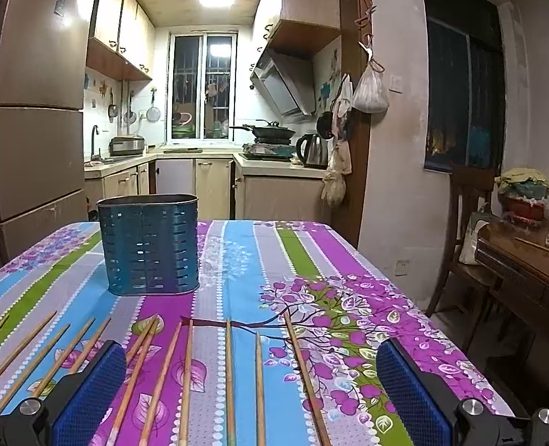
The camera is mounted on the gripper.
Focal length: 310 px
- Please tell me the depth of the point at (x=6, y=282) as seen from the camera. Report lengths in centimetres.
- Roughly 40.5 cm from the viewpoint.
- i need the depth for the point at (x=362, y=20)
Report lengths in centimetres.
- 126.7 cm from the camera.
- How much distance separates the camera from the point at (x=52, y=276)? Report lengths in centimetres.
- Estimated at 44.9 cm.
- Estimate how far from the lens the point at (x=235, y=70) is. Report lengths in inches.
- Around 129.7 in.
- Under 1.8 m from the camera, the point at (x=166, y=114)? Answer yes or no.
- No
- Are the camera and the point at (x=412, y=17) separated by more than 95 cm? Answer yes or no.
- Yes
